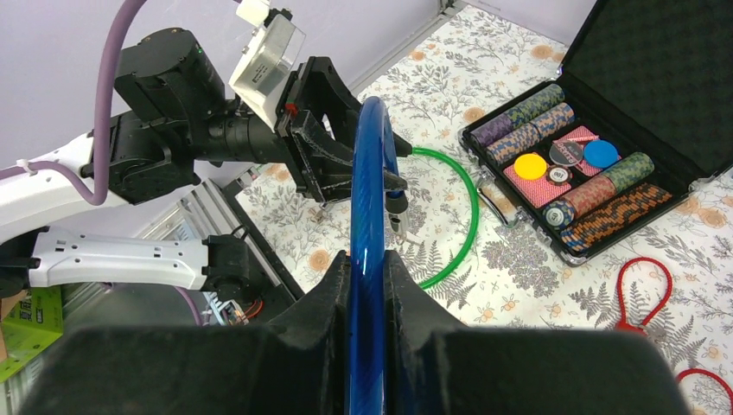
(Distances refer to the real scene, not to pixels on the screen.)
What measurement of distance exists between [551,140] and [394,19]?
492 mm

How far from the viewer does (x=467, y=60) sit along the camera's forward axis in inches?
31.43

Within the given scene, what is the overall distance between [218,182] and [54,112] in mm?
323

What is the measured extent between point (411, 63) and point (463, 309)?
1.826 ft

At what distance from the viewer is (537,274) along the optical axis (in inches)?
21.99

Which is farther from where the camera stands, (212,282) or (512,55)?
(512,55)

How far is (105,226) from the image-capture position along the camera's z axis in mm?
758

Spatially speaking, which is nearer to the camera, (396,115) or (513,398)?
(513,398)

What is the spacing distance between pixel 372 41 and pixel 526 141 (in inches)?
18.43

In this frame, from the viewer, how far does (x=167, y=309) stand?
709 millimetres

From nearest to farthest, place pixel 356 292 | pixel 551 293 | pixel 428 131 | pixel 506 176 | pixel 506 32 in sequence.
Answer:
1. pixel 356 292
2. pixel 551 293
3. pixel 506 176
4. pixel 428 131
5. pixel 506 32

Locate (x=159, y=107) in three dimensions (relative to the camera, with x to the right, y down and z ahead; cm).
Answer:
(-16.9, -8.4, 29.8)

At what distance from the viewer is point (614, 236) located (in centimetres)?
52.2

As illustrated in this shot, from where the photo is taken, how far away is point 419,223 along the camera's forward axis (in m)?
0.651

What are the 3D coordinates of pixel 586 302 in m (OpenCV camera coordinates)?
(0.305, 0.127, 0.523)

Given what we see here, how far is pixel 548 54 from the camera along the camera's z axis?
0.749 meters

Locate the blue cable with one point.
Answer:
(367, 191)

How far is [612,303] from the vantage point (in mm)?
514
